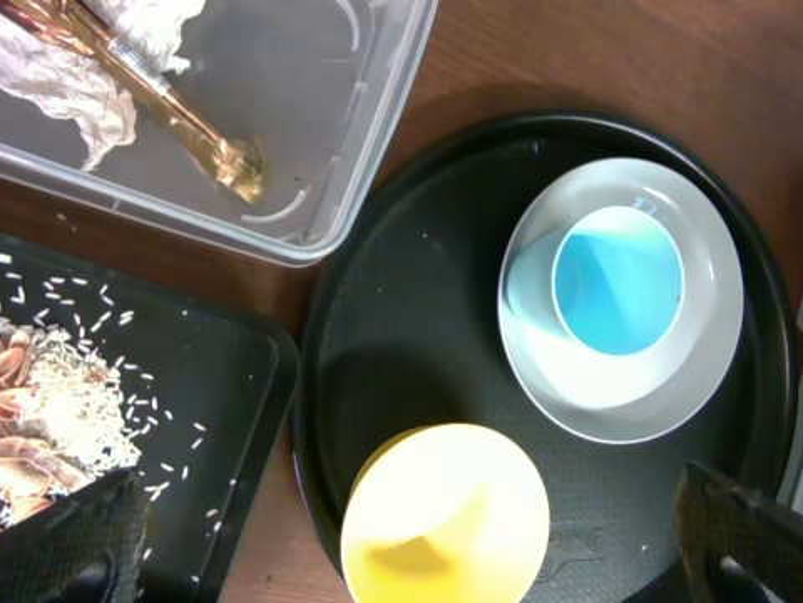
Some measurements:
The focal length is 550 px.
The end effector points straight at the yellow bowl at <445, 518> after shifting 0.7 inches right and 7.9 inches down.
The lateral and vertical move bringing the gripper in line with the white tissue is 7.3 inches left and 2.2 inches up.
The forward distance from the fingertips along the gripper's pointing direction to the shallow black tray at <405, 362> is 8.6 inches.
The along-axis distance from the fingertips to the white tissue works out to 8.8 inches.
In the gripper's forward direction, the gap from the tips to the yellow bowl measures 7.0 inches.
